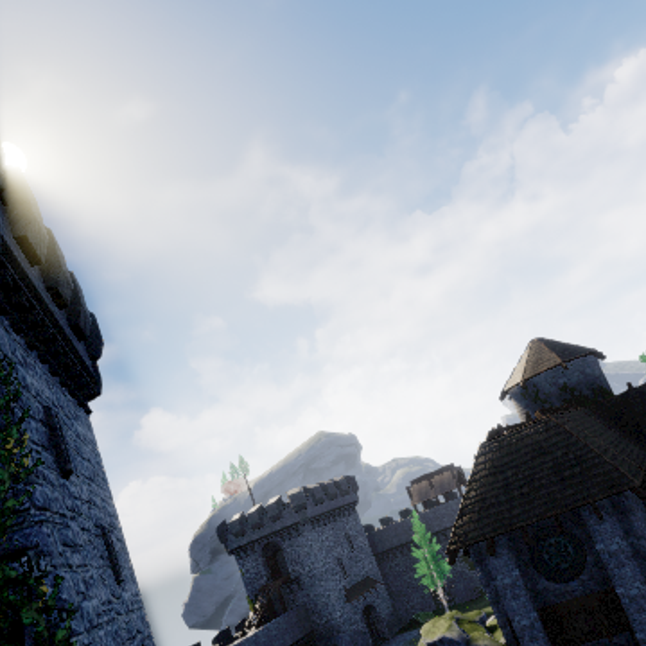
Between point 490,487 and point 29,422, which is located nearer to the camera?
point 29,422

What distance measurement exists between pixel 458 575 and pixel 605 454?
48.0 meters

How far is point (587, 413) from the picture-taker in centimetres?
2651

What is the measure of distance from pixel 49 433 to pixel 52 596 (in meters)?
4.30

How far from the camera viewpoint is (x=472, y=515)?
65.3ft

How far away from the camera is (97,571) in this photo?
13338 mm

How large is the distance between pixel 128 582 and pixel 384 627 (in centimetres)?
4759

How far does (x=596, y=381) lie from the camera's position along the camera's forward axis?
3006cm

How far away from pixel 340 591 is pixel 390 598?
13.2 metres

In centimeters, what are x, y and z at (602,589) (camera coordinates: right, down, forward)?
(931, 892, 1723)

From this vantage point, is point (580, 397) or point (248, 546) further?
point (248, 546)

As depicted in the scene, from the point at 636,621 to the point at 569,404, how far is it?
490 inches

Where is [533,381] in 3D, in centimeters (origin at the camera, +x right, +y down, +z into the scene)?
(1197, 339, 3080)

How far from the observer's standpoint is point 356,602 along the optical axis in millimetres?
54952

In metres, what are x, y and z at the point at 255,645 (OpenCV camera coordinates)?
(-5.51, 27.48, 47.27)

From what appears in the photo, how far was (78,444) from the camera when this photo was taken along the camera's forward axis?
54.0 ft

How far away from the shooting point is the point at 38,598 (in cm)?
971

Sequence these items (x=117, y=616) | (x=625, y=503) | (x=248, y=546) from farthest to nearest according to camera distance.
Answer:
(x=248, y=546) > (x=625, y=503) > (x=117, y=616)

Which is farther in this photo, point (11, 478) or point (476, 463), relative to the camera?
point (476, 463)

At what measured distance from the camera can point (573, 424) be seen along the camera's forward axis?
20980 millimetres

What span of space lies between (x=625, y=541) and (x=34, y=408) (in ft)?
55.7

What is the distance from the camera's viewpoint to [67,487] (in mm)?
13269

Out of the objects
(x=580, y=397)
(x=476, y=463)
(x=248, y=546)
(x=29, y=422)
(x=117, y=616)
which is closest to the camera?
(x=29, y=422)
